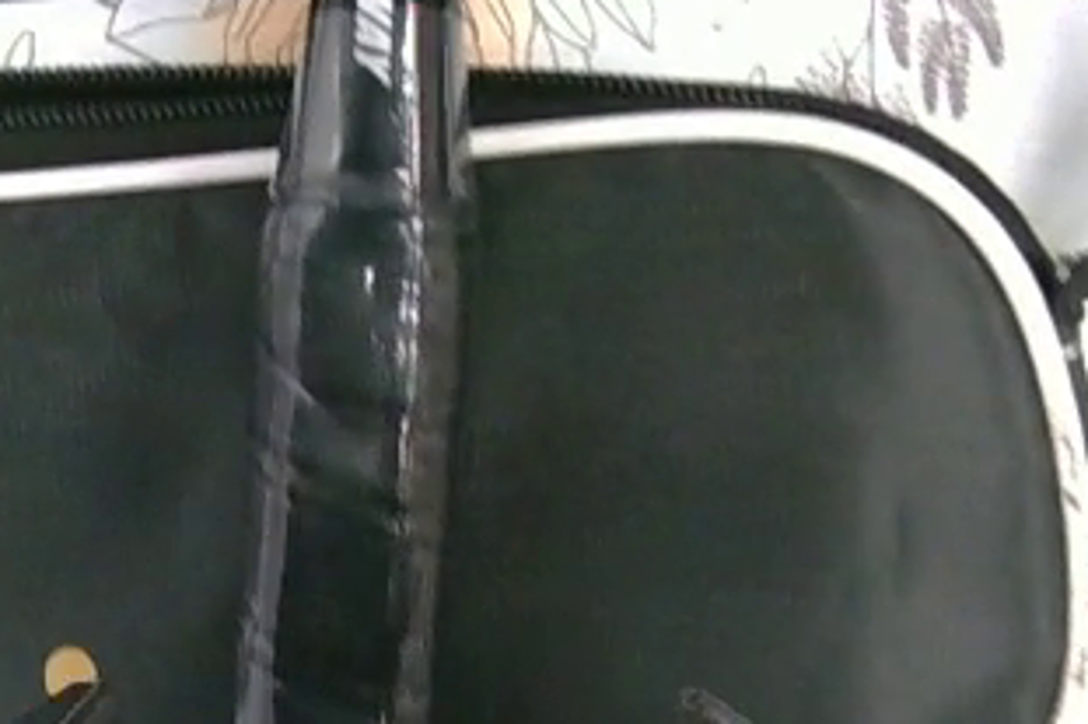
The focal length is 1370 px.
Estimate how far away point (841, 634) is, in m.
0.17
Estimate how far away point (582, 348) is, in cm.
16.5
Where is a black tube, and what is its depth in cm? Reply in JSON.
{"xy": [372, 183], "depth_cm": 14.6}
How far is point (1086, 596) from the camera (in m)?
0.16
